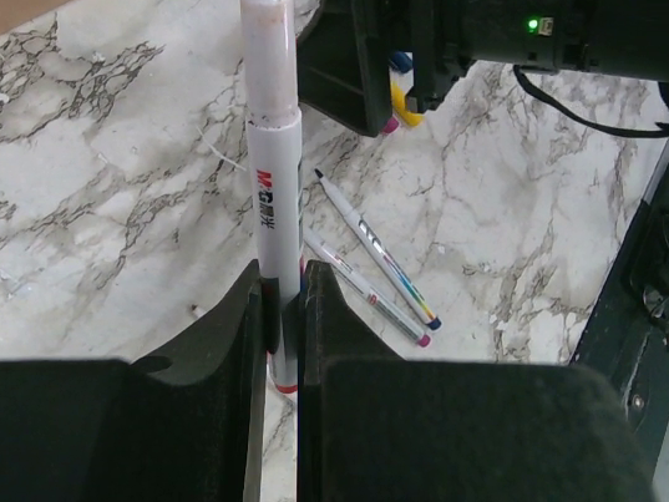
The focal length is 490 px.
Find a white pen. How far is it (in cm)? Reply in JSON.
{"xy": [353, 218], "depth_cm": 31.8}
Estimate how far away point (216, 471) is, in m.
0.054
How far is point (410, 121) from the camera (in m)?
0.364
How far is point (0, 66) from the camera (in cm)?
24.8
